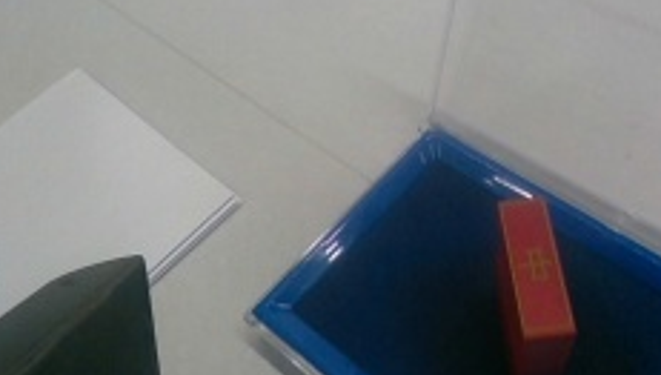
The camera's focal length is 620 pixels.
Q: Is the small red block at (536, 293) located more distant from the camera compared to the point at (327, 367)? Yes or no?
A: no
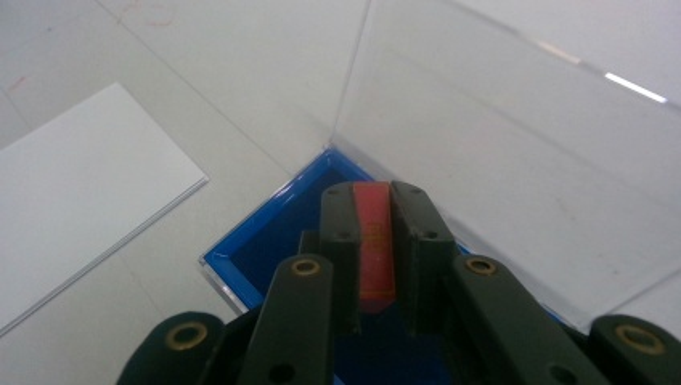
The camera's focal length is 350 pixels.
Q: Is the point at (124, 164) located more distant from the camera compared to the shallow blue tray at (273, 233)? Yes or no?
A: yes
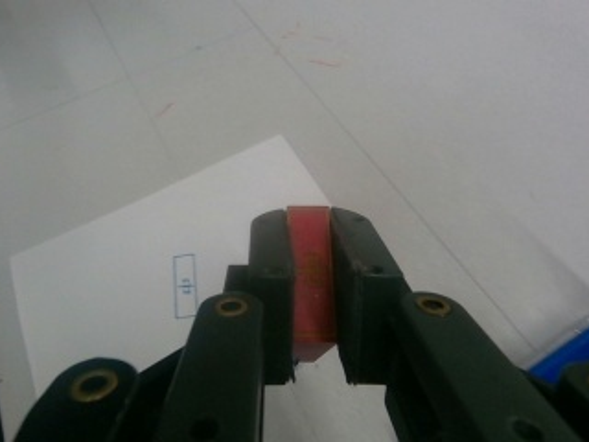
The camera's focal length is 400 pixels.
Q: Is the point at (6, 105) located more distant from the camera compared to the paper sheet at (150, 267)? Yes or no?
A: yes
